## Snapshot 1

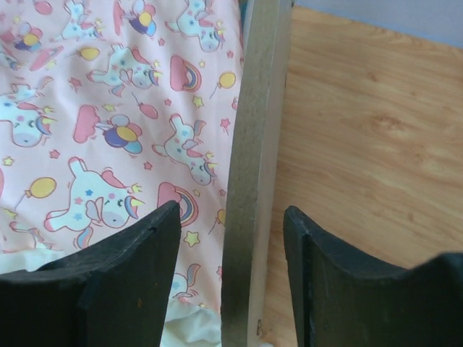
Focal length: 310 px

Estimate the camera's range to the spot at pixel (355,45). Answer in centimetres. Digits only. 43.8
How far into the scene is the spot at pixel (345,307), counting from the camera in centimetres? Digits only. 6.0
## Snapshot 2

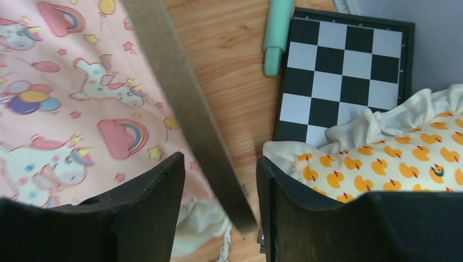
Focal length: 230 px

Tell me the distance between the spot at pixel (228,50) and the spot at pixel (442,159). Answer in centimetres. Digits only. 28.1
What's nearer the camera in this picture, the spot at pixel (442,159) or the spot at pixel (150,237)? spot at pixel (150,237)
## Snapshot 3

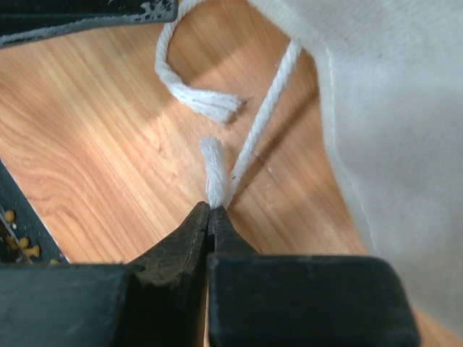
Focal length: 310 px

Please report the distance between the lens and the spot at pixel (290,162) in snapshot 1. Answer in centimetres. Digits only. 39.1
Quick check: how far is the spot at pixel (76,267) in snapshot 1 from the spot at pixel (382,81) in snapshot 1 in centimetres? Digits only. 44.2
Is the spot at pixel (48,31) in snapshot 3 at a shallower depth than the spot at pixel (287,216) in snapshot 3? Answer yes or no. yes
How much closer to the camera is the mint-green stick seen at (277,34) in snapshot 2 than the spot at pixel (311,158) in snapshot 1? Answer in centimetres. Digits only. 7.4
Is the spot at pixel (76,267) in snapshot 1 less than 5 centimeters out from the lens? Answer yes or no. no
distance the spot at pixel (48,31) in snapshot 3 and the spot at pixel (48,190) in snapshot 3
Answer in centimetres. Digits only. 10.2
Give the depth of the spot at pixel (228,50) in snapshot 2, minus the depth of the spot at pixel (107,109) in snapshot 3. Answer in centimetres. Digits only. 18.4
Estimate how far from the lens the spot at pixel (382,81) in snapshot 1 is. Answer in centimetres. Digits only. 41.4
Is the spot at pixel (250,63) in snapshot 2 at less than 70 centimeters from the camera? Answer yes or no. yes
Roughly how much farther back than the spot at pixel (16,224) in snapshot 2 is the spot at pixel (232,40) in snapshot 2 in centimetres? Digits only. 31.5
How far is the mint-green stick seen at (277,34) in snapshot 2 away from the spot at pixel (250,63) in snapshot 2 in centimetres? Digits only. 5.3
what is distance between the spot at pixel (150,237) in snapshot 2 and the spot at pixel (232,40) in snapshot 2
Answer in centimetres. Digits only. 32.0
